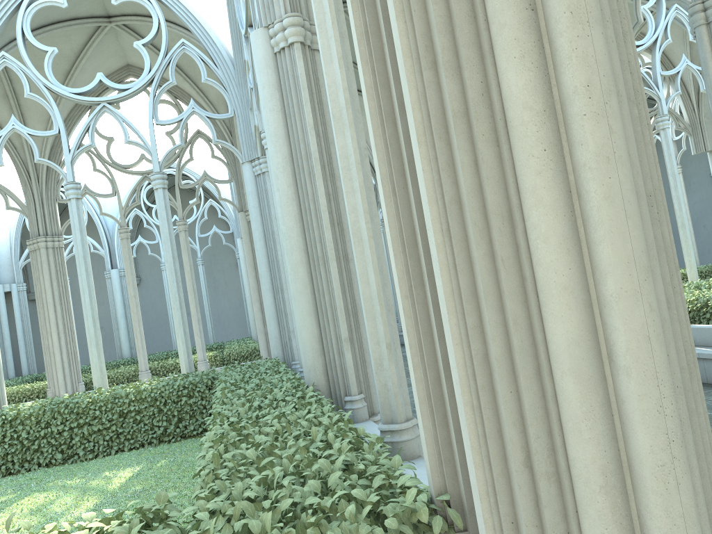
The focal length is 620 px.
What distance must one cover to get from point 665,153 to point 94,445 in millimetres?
10899

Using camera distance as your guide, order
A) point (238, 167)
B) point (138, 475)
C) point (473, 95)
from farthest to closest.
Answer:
point (238, 167) > point (138, 475) > point (473, 95)

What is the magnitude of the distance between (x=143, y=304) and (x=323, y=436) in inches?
957

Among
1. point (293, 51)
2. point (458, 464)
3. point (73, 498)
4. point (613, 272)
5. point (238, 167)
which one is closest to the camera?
point (613, 272)

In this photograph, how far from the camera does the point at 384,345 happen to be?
3.73 meters

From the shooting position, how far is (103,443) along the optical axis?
8292 millimetres

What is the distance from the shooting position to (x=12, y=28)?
10064 mm

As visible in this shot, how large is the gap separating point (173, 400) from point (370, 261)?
581 cm

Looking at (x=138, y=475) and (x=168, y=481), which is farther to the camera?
(x=138, y=475)

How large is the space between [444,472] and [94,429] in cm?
742

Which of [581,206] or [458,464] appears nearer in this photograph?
[581,206]

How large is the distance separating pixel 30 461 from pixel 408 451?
6.62 m

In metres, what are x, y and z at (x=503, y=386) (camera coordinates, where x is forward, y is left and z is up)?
(1.53, -0.37, -0.30)

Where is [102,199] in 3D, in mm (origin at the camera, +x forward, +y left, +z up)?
(22762, 9356, 2477)

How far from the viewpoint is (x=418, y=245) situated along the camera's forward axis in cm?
198

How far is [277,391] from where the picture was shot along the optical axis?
200 inches

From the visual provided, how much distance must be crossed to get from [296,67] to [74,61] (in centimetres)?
944

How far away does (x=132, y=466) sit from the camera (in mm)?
7335

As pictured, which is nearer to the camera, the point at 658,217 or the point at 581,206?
the point at 581,206

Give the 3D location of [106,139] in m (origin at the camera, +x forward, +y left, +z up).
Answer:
(14.07, 5.69, 2.91)

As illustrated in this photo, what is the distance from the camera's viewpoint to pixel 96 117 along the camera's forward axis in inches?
376

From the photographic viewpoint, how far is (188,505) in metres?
5.21

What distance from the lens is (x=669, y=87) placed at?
56.3 ft
